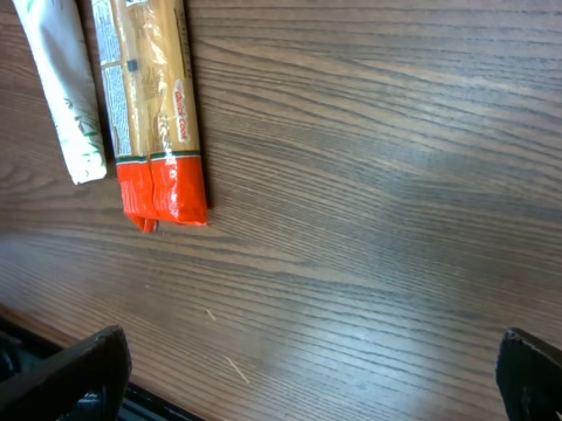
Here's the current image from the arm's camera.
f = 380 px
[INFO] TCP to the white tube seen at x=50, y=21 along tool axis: 29.0 cm
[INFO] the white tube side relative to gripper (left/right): left
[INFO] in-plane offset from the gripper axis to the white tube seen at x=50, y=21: 22.7 cm to the left, 8.4 cm up
